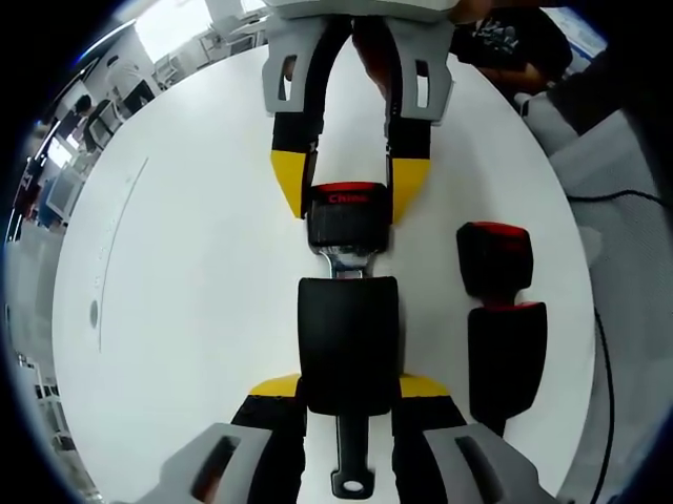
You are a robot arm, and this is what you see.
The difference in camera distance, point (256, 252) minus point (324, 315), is 0.047m.
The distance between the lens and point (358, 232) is 0.121m.
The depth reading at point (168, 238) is 0.161m.
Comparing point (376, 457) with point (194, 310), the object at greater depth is point (194, 310).
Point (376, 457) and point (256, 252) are 0.166m apart.
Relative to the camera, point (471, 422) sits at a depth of 0.107m.
